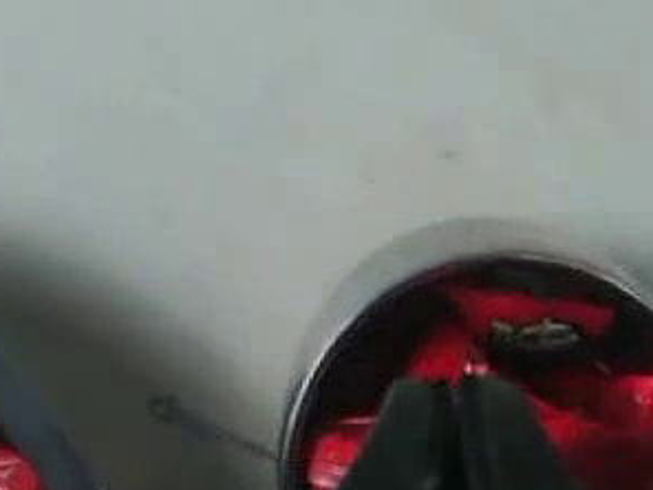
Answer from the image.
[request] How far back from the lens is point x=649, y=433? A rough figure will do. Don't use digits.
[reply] Six inches.
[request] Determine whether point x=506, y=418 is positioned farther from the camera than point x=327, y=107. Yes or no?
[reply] No.
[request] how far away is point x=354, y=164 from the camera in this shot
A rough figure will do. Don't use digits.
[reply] Nine inches.
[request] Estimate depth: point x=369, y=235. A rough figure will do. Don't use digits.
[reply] Nine inches.
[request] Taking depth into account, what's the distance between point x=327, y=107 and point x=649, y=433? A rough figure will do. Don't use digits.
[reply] Four inches.
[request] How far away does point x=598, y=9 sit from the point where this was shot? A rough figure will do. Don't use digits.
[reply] Nine inches.
